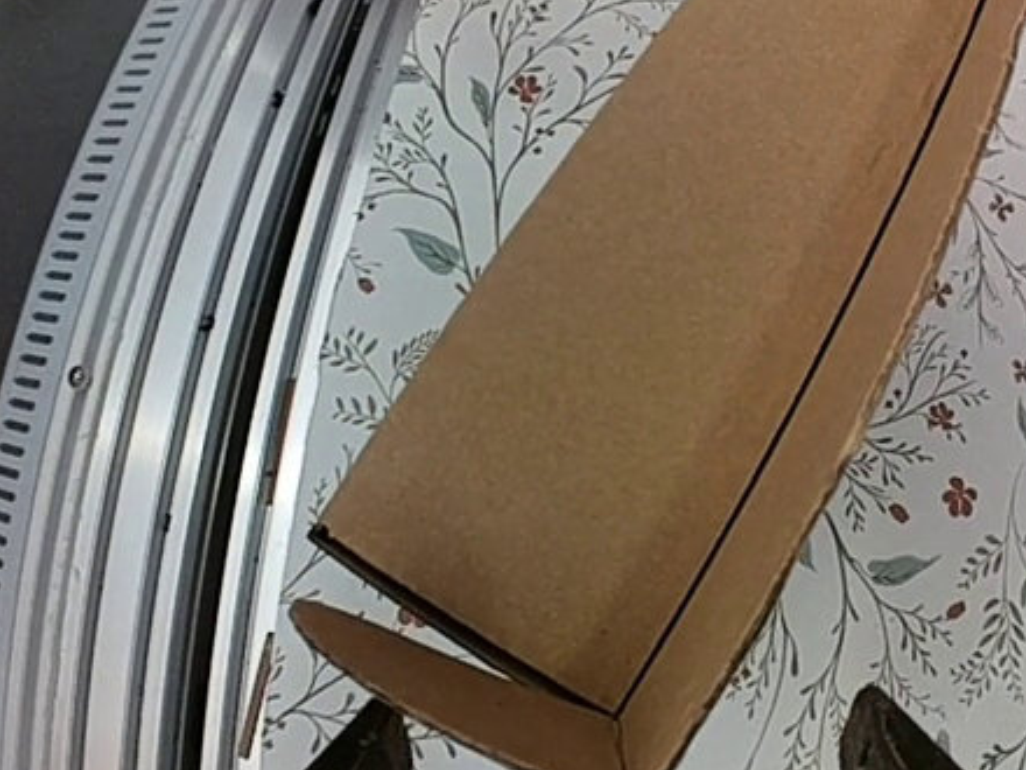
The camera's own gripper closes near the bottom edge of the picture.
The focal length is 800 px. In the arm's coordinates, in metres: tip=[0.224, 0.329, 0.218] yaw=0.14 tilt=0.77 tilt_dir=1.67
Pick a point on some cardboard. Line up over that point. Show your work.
Cardboard: at (595, 481)
Going straight down, the gripper lands at: (619, 707)
Gap right in the picture ≈ -0.003 m
Gap up in the picture ≈ 0.038 m
Picture right, in the arm's axes = (cos(yaw), sin(yaw)) = (cos(0.14), sin(0.14)) = (0.990, 0.140)
Picture up, in the arm's axes = (-sin(yaw), cos(yaw)) = (-0.140, 0.990)
Move = gap right × picture right + gap up × picture up = -0.003 × (0.990, 0.140) + 0.038 × (-0.140, 0.990) = (-0.008, 0.037) m
Target = tip + move = (0.224, 0.329) + (-0.008, 0.037) = (0.216, 0.366) m
Distance to move = √((-0.008)² + 0.037²) = 0.038 m
Lined up before the move (within 0.02 m)? 0.038 ≥ 0.02, so no
